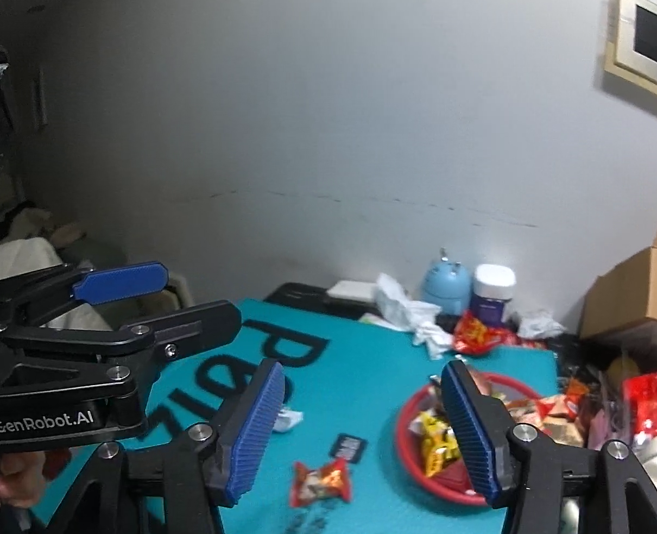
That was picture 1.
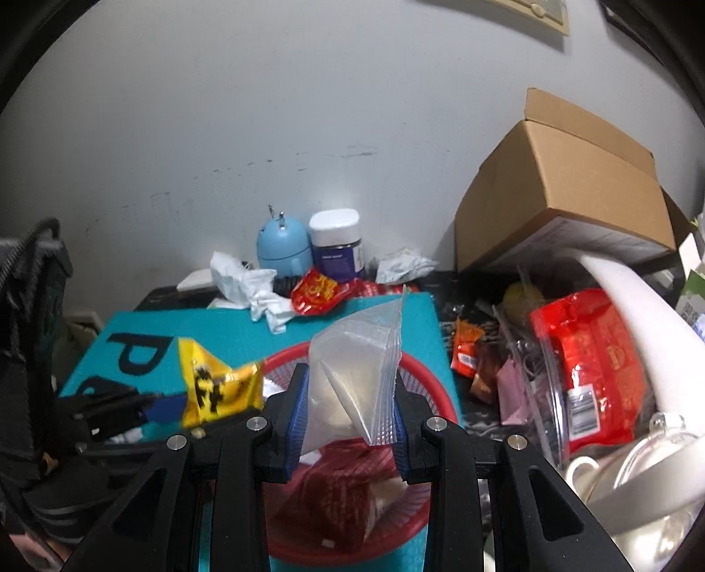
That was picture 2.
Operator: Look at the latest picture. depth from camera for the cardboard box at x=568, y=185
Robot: 5.9 inches.
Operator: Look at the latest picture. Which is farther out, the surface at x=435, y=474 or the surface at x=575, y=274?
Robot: The surface at x=575, y=274.
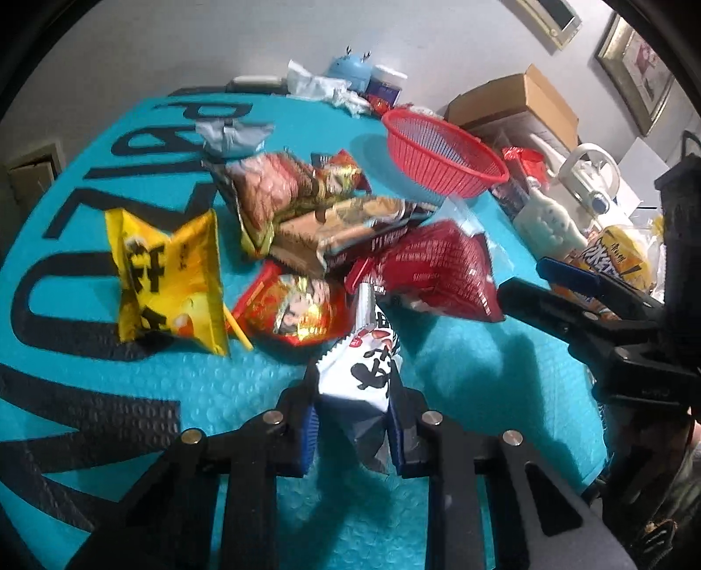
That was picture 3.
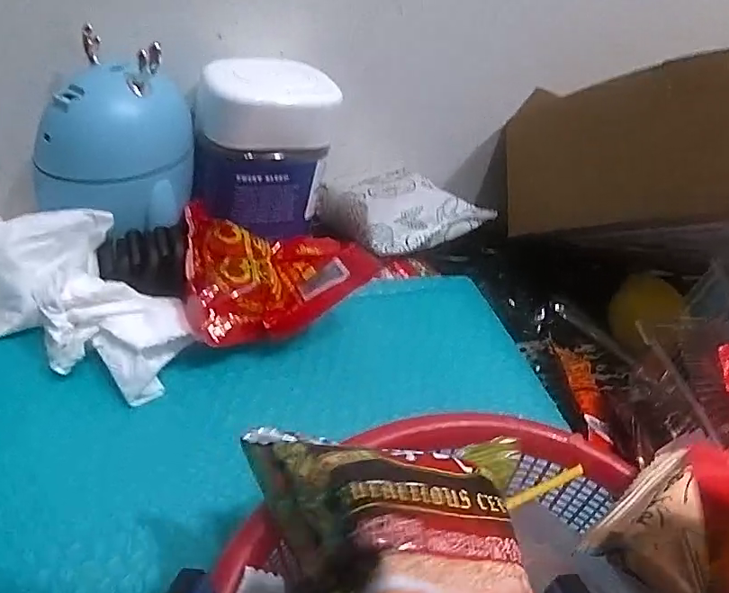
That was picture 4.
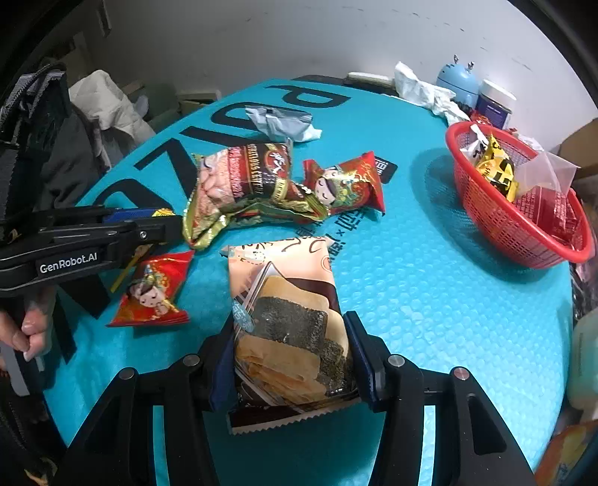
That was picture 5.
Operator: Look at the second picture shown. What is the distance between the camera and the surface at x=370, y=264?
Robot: 15.9 inches.
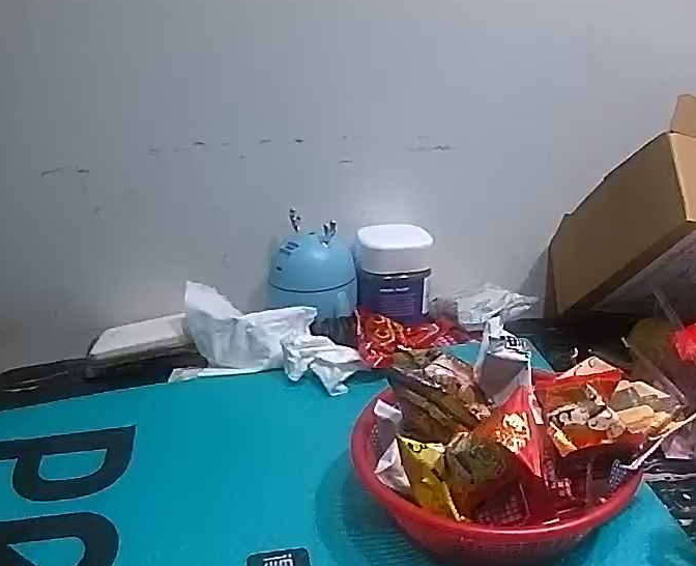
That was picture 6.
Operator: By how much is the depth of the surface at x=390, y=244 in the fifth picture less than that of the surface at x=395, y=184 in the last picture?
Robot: 18.8 inches.
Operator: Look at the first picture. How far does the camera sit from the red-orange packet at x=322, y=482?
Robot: 11.4 inches.
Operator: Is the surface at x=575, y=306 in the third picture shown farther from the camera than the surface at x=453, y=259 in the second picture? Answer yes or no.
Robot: No.
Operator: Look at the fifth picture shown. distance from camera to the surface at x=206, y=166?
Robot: 5.5 inches.
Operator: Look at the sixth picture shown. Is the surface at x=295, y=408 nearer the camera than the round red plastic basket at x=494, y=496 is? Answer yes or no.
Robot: No.
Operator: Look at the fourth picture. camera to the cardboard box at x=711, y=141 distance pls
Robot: 9.1 inches.
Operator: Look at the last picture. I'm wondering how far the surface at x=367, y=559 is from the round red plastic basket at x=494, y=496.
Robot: 3.6 inches.
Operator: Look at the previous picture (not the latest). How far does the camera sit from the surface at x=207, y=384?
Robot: 2.6 inches.
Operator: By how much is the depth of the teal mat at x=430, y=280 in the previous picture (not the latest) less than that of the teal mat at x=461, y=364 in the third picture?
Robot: 1.6 inches.
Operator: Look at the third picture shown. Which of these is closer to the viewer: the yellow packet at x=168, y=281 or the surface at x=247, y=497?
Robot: The surface at x=247, y=497.
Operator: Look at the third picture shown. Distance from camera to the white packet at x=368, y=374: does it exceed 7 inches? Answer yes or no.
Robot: No.
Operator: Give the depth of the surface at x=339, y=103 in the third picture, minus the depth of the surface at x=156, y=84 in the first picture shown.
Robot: -13.3 inches.
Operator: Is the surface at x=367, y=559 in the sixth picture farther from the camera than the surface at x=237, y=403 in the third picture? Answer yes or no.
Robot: Yes.
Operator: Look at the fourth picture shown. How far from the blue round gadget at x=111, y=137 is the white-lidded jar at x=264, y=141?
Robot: 2.9 inches.
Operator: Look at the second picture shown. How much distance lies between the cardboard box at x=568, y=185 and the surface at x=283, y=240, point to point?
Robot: 13.0 inches.
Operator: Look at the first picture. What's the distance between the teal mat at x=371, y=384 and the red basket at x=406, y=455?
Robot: 6.4 inches.
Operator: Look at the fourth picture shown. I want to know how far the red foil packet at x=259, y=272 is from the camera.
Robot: 9.7 inches.
